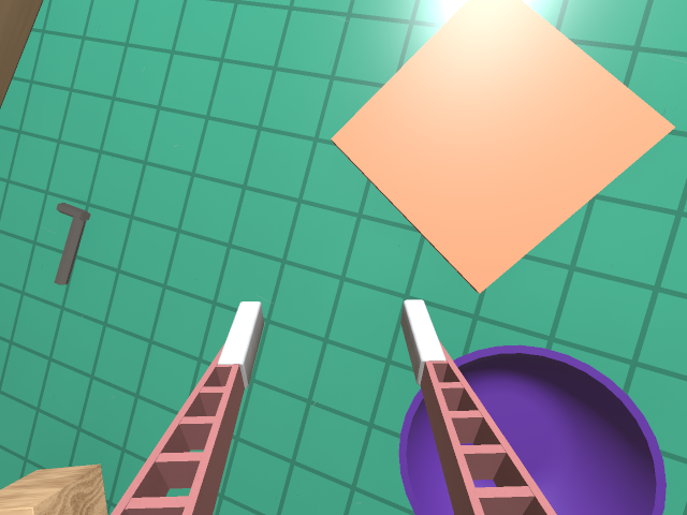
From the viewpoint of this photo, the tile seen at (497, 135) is 14.7 centimeters away.
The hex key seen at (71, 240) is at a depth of 19.6 centimeters.
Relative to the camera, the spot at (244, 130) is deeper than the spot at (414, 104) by 2.5 centimeters.
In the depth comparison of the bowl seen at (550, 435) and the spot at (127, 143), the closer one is the bowl seen at (550, 435).
